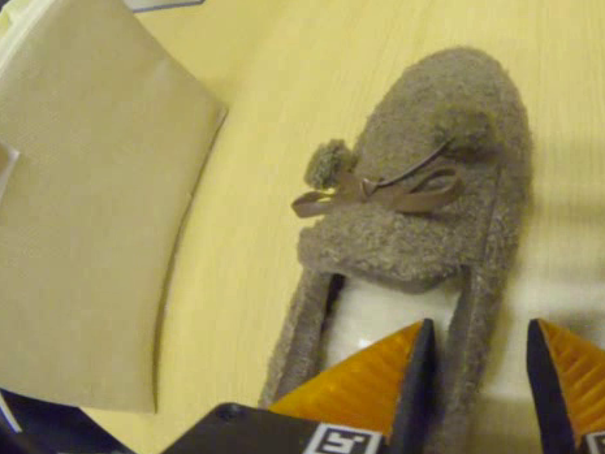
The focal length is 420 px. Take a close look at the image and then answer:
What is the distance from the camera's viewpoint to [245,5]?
0.34m

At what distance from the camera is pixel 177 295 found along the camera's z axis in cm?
26.1

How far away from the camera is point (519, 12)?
21.3 centimetres

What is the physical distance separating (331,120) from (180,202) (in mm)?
117

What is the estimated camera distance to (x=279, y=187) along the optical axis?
0.817 feet

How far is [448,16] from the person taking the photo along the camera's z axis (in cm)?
23.6

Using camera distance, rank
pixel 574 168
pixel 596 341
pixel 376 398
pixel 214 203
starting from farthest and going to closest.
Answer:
1. pixel 214 203
2. pixel 574 168
3. pixel 596 341
4. pixel 376 398

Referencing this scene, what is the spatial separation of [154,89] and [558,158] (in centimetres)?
23.1

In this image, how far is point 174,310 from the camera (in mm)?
259

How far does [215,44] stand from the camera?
0.33 metres

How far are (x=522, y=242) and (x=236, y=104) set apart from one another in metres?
0.22

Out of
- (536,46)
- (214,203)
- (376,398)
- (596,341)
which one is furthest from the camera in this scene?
(214,203)

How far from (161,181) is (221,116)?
0.07 m

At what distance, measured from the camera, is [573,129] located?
0.18m

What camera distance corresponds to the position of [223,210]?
0.866 feet

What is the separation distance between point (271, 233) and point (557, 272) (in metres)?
0.15

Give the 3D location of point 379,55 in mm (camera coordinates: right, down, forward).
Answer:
(44, -126, 249)

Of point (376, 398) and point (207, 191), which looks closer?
point (376, 398)

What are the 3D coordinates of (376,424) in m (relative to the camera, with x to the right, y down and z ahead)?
(0.011, 0.057, 0.094)

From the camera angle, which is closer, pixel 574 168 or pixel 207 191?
pixel 574 168

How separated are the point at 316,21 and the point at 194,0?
0.19m

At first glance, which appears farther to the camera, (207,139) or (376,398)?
(207,139)

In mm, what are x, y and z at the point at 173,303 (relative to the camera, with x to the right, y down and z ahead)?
(-90, 59, 260)
